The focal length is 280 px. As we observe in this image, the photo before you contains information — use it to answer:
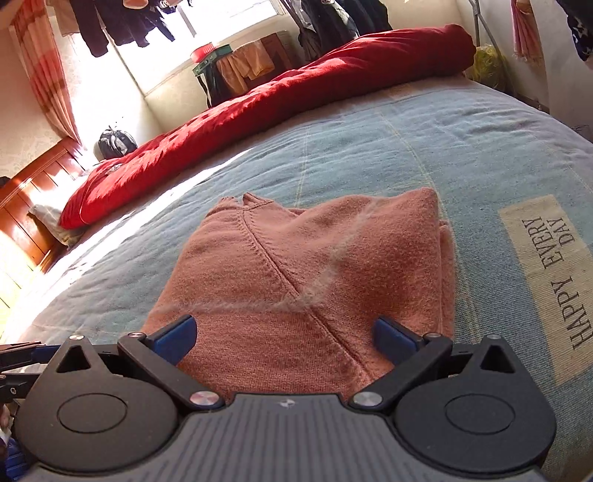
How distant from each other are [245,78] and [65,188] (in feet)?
4.393

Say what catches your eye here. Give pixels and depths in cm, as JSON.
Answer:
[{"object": "bedspread", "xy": [482, 148], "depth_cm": 26.7}, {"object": "sweater", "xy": [297, 267], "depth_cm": 18.2}]

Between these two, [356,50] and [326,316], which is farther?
[356,50]

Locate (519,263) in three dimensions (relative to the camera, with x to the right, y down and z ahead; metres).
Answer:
(0.174, 0.007, 0.155)

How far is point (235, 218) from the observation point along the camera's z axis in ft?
0.892

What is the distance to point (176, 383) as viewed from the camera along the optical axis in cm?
6.3

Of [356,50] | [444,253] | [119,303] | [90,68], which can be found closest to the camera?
[444,253]

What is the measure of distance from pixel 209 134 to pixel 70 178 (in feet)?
4.178

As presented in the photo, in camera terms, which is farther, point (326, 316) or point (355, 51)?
point (355, 51)

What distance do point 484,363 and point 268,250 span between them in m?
0.164

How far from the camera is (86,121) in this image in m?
1.509

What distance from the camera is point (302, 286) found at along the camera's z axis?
167 mm

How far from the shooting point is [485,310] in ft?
0.491

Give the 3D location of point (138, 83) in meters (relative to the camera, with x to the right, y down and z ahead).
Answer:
(-1.526, -1.751, 2.111)

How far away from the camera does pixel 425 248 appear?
0.494ft

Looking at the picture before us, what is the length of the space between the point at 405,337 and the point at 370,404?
51 millimetres

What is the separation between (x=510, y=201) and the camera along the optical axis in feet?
0.641

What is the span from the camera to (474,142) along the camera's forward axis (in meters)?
0.286
